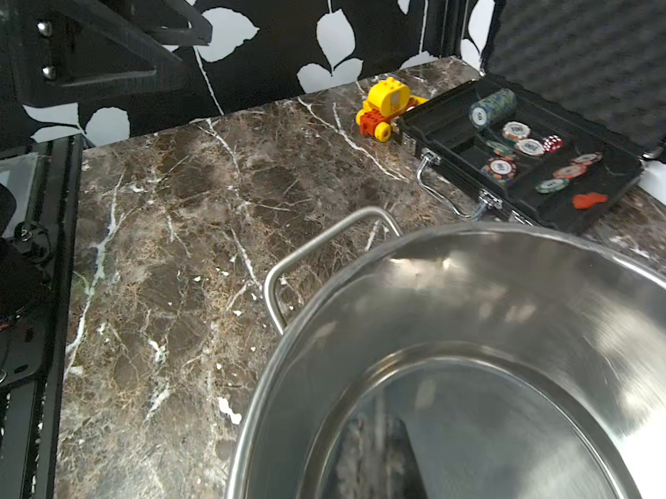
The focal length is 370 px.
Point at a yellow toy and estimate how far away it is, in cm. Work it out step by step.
Location: (390, 100)
Opposite edges: (360, 133), (406, 86)
Span in pixels = √((406 − 360)² + (133 − 86)²) = 66 px
True span ≈ 9.7 cm
Distance from the camera = focal length × true span / span in pixels = 370 × 9.7 / 66 = 54.4 cm
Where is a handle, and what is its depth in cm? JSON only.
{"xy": [429, 158], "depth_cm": 50.5}
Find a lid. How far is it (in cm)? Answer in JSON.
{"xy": [621, 14], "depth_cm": 45.1}
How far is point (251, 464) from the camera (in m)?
0.155
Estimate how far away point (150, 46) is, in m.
0.202
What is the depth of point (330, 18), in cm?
66.6
